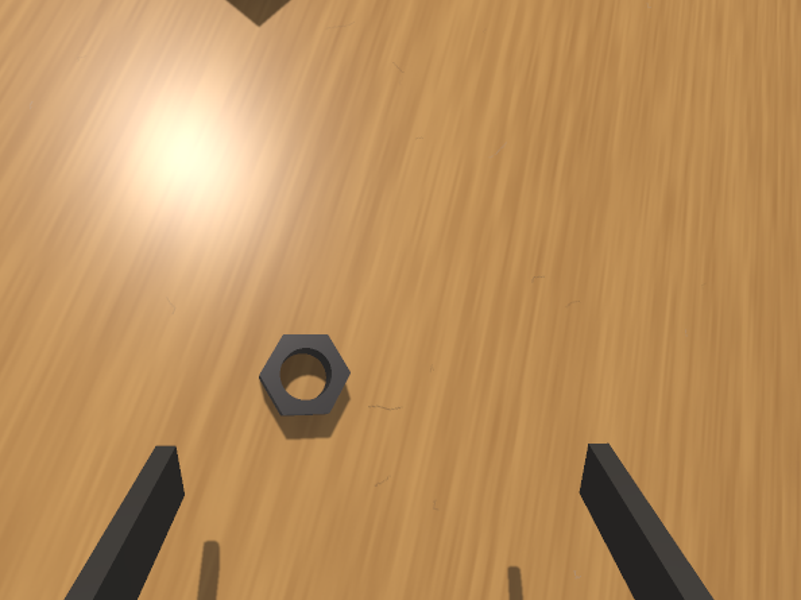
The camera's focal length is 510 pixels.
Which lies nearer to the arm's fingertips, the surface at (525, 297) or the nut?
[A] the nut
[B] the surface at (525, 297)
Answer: A
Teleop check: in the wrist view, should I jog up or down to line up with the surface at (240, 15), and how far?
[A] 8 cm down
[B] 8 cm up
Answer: B
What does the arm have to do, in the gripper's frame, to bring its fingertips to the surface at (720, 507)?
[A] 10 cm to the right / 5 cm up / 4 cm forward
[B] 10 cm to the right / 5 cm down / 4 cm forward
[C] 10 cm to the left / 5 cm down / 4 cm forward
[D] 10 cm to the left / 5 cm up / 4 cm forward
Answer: B
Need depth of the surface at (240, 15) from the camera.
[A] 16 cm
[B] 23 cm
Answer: A
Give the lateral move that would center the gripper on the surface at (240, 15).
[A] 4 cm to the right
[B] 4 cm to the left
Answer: B
